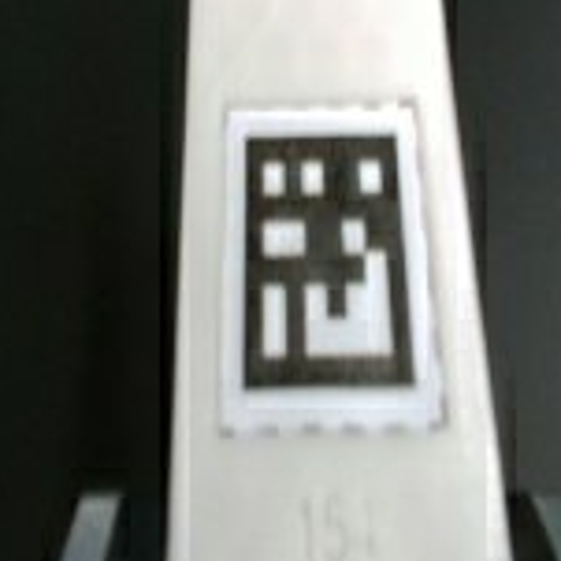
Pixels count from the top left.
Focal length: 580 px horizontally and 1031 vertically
Q: How far away does the point at [191, 306] sit from the point where this was shot?
A: Around 6.2 centimetres.
Q: How far back from the lens is the point at [1, 432]?
A: Around 9.8 centimetres.
Q: From this vantage point, how far off is the point at [559, 31]?
A: Around 12.2 centimetres.
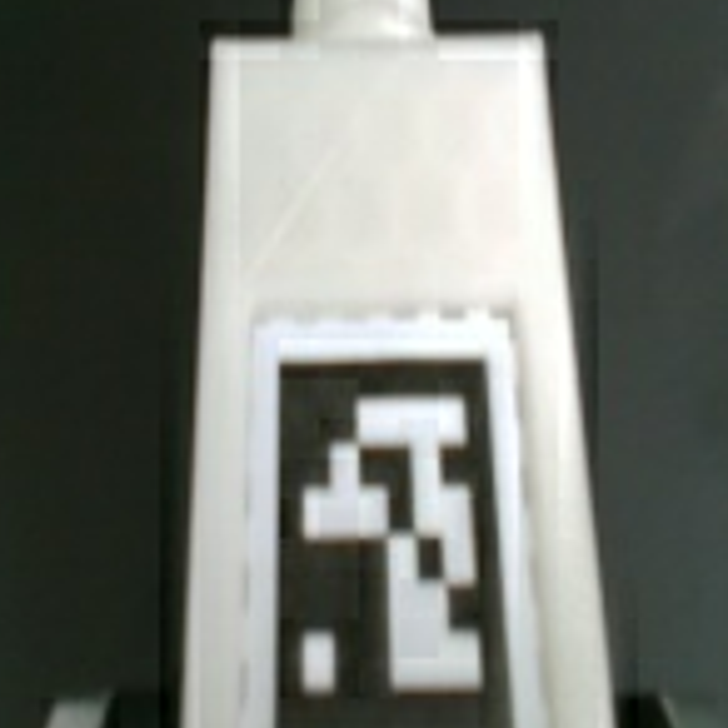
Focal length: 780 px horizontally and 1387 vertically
Q: How far away does the point at [610, 391] sit from the point where this was shot?
A: Around 16.9 centimetres.
Q: How far back from the lens is the point at [147, 182]?
A: Around 17.4 centimetres.
Q: From this vantage point, how far off is the point at [605, 501]?
A: Around 16.8 centimetres.
